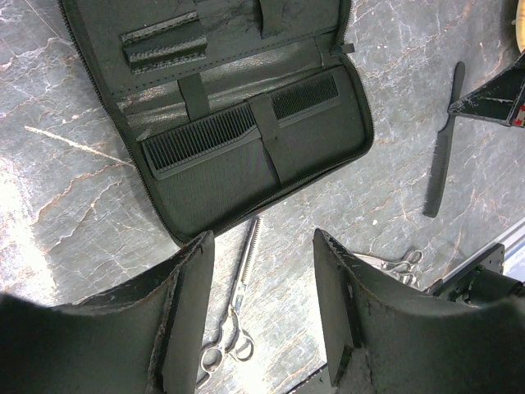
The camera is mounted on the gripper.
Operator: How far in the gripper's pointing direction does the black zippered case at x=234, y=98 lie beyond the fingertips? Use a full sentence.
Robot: The forward distance from the fingertips along the approach axis to the black zippered case is 14.2 cm.
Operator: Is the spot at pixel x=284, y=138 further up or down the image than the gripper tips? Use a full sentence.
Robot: In the image, the spot at pixel x=284, y=138 appears further up.
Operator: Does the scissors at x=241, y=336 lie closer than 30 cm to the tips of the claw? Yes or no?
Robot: Yes
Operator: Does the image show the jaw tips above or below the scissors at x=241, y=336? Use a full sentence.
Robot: In the image, the jaw tips are above the scissors at x=241, y=336.
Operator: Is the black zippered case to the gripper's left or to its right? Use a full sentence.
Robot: In this image, the black zippered case sits on the gripper's left.
